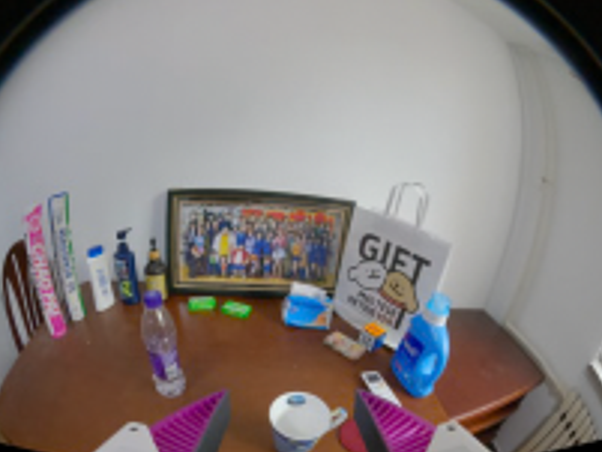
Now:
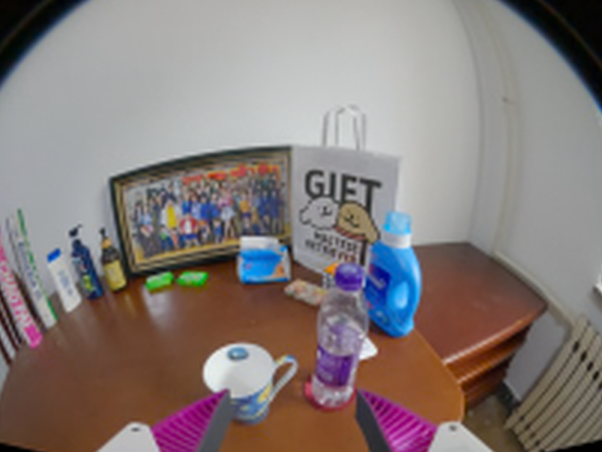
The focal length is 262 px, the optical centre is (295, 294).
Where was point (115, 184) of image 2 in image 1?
[173, 197]
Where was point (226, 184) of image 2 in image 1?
[283, 225]
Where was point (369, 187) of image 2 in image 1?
[419, 263]
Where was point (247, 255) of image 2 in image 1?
[294, 300]
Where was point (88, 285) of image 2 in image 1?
[126, 291]
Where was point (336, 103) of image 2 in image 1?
[396, 166]
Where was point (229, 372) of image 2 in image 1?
[283, 414]
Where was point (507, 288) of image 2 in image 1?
[512, 360]
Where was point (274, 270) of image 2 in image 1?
[316, 318]
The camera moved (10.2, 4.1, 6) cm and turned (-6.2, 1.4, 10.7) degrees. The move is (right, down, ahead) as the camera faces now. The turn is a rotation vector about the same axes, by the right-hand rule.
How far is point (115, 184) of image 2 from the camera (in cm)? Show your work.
Match in image 1: (173, 197)
Lens distortion: too large to triangulate
Depth by eye ≈ 59.9 cm
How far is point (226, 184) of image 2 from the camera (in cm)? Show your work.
Match in image 1: (283, 225)
Lens distortion: too large to triangulate
Depth by eye ≈ 72.7 cm
